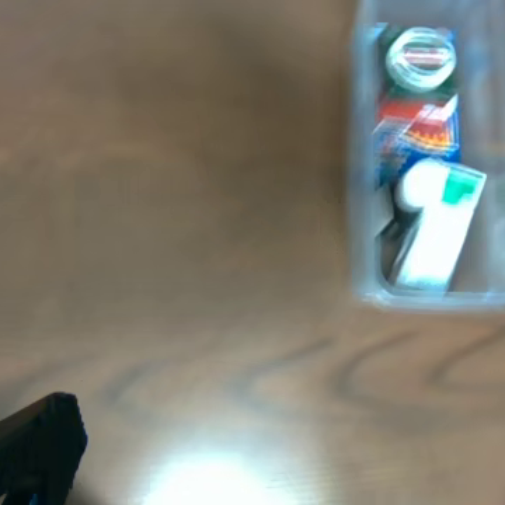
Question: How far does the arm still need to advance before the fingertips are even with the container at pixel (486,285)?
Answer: 33.6 centimeters

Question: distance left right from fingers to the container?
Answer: right: 20.5 centimeters

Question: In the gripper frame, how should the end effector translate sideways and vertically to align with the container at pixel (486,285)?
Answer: right: 20.5 centimeters and down: 16.4 centimeters

